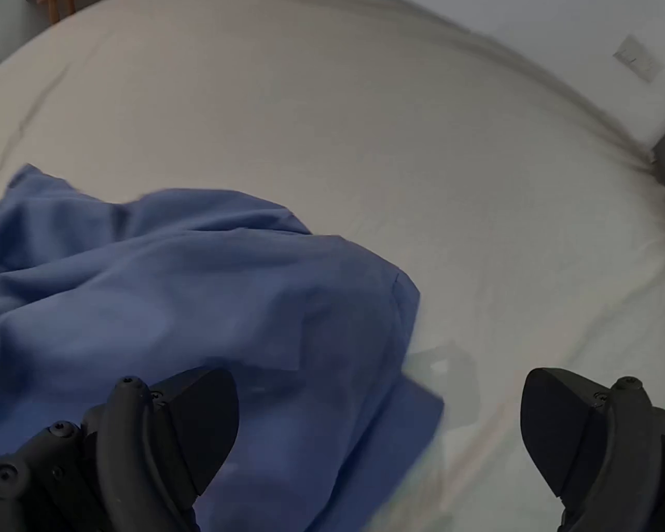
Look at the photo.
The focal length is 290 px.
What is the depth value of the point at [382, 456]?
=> The estimated depth of the point at [382, 456] from the camera is 15.1 centimetres.
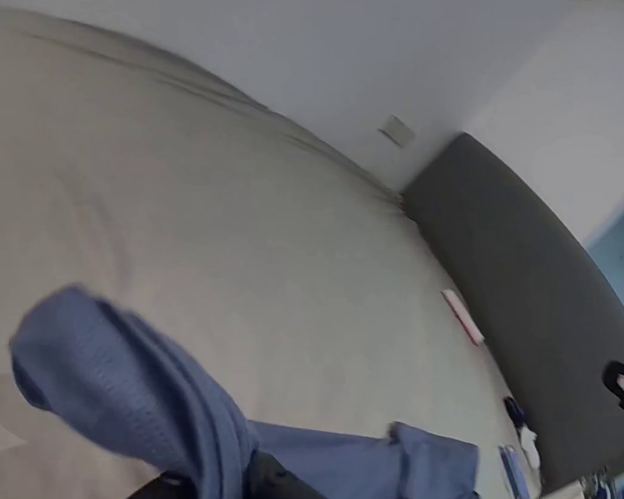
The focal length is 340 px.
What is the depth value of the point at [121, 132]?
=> The estimated depth of the point at [121, 132] from the camera is 50.8 centimetres.
